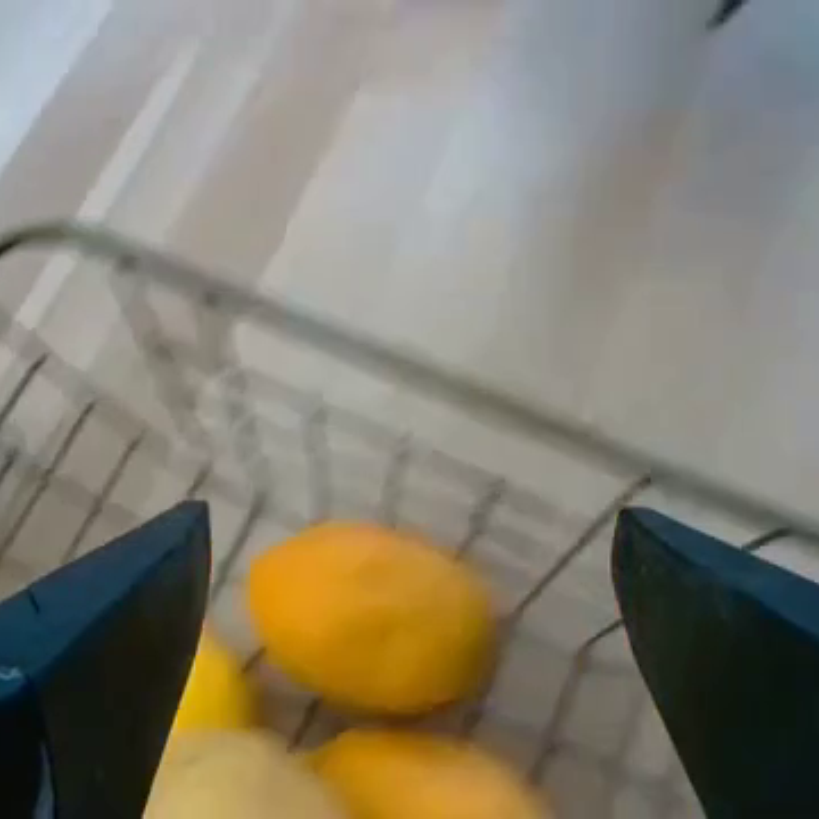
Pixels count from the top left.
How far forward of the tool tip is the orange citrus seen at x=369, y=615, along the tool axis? 3.4 in.
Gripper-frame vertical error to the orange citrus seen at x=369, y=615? Down by 2.8 in.
